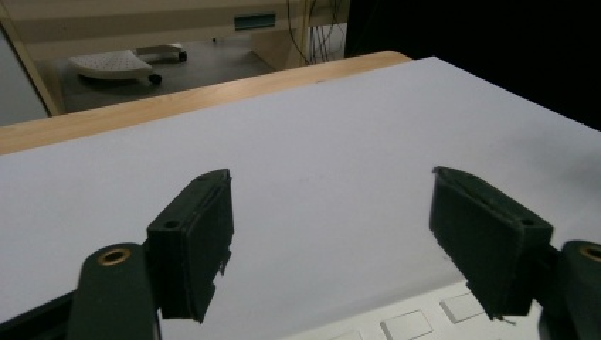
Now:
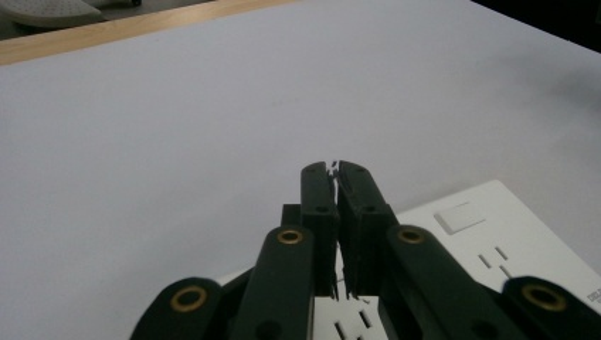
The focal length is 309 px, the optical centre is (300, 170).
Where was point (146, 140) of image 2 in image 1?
hidden
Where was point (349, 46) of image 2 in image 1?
[371, 125]
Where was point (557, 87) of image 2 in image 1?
[570, 171]
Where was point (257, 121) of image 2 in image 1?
[286, 196]
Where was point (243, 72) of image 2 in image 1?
[276, 148]
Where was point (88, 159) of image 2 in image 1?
[143, 225]
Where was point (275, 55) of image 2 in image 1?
[305, 133]
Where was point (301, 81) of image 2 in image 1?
[326, 158]
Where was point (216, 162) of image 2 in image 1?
[249, 233]
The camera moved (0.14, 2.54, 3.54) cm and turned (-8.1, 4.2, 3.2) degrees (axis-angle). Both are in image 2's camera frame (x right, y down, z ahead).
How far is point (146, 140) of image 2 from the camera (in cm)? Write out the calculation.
Same point in image 1: hidden, so can't triangulate
Depth: about 23.2 cm
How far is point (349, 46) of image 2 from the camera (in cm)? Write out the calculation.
Same point in image 1: (371, 125)
Lens distortion: small
Without the rotation = (371, 125) rotated by (8.1, -4.2, -3.2) degrees = (345, 77)
Disparity in y = 77 - 46 = 31 px
Pixels from centre = 77 - 170 = -93 px
Depth = (focal length * move down - pixels from centre * move ahead) / disparity = (309 * 2.54 - (-93) * 3.54) / 31 = (784.86 - (-329.22)) / 31 = 1114.08 / 31 = 35.9 cm
